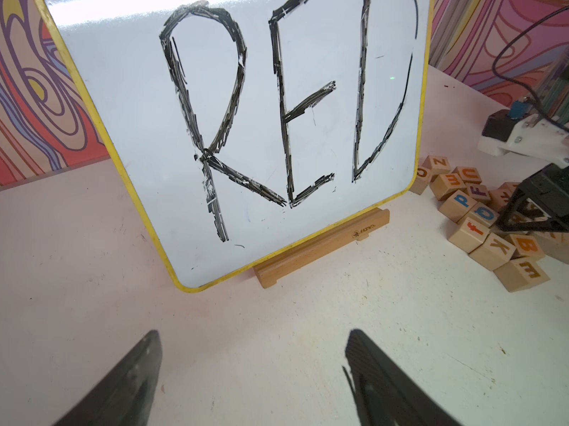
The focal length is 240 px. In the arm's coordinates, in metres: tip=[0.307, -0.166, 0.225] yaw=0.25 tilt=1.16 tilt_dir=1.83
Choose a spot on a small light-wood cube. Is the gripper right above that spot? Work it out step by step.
Small light-wood cube: pixel (495, 250)
Spot straight below the gripper: (257, 391)
Error right in the picture ≈ 0.313 m
Error up in the picture ≈ 0.138 m
Picture right, in the arm's axes = (cos(yaw), sin(yaw)) = (cos(0.25), sin(0.25)) = (0.969, 0.247)
Picture up, in the arm's axes = (-sin(yaw), cos(yaw)) = (-0.247, 0.969)
Move = error right × picture right + error up × picture up = 0.313 × (0.969, 0.247) + 0.138 × (-0.247, 0.969) = (0.269, 0.211) m
New position = tip + move = (0.307, -0.166) + (0.269, 0.211) = (0.576, 0.045) m
Distance to move = √(0.269² + 0.211²) = 0.342 m
Lined up (within 0.02 m)? 0.342 ≥ 0.02, so no
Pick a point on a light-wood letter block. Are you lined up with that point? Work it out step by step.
Light-wood letter block: pixel (448, 182)
Spot straight below the gripper: (257, 391)
Error right in the picture ≈ 0.304 m
Error up in the picture ≈ 0.249 m
Picture right, in the arm's axes = (cos(yaw), sin(yaw)) = (cos(0.25), sin(0.25)) = (0.969, 0.247)
Picture up, in the arm's axes = (-sin(yaw), cos(yaw)) = (-0.247, 0.969)
Move = error right × picture right + error up × picture up = 0.304 × (0.969, 0.247) + 0.249 × (-0.247, 0.969) = (0.233, 0.316) m
New position = tip + move = (0.307, -0.166) + (0.233, 0.316) = (0.540, 0.150) m
Distance to move = √(0.233² + 0.316²) = 0.393 m
Lined up (within 0.02 m)? 0.393 ≥ 0.02, so no
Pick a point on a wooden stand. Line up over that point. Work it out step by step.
Wooden stand: pixel (353, 231)
Spot straight below the gripper: (257, 391)
Error right in the picture ≈ 0.123 m
Error up in the picture ≈ 0.149 m
Picture right, in the arm's axes = (cos(yaw), sin(yaw)) = (cos(0.25), sin(0.25)) = (0.969, 0.247)
Picture up, in the arm's axes = (-sin(yaw), cos(yaw)) = (-0.247, 0.969)
Move = error right × picture right + error up × picture up = 0.123 × (0.969, 0.247) + 0.149 × (-0.247, 0.969) = (0.082, 0.175) m
New position = tip + move = (0.307, -0.166) + (0.082, 0.175) = (0.389, 0.009) m
Distance to move = √(0.082² + 0.175²) = 0.193 m
Lined up to begin with (within 0.02 m)? 0.193 ≥ 0.02, so no
